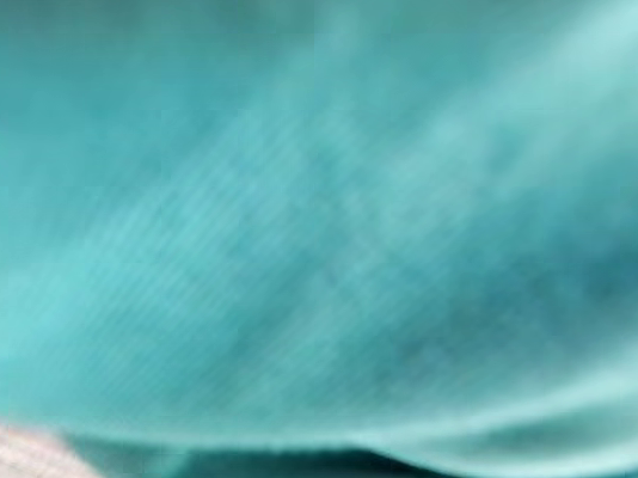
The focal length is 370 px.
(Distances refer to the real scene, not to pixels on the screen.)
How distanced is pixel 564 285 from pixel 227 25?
0.317 ft

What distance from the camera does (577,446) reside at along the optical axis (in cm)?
10.7

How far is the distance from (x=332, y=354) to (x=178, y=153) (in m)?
0.067

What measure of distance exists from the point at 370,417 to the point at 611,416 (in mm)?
69

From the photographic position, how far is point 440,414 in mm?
104

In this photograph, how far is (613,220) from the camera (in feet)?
0.294

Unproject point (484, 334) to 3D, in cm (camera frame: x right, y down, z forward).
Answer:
(4.6, 2.6, 10.1)

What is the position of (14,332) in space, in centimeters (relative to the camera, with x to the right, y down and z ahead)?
(-5.2, 1.6, 6.3)

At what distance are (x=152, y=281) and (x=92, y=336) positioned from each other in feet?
0.069

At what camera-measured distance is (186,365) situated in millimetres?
105

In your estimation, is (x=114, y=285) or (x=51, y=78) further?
(x=114, y=285)

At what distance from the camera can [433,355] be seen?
0.338ft

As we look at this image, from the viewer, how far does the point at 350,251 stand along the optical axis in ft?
0.329

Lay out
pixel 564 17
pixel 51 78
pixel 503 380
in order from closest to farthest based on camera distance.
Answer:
pixel 51 78 < pixel 564 17 < pixel 503 380

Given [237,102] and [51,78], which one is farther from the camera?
[237,102]

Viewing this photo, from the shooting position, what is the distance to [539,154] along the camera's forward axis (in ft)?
0.296

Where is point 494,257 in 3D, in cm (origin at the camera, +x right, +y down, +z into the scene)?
(4.6, 0.5, 9.8)

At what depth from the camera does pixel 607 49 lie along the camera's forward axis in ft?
0.269

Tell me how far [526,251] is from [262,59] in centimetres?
7.9

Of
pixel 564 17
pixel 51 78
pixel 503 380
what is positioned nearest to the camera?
pixel 51 78

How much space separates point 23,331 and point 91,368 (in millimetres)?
34

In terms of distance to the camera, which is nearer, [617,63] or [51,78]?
[51,78]

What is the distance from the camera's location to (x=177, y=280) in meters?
0.101
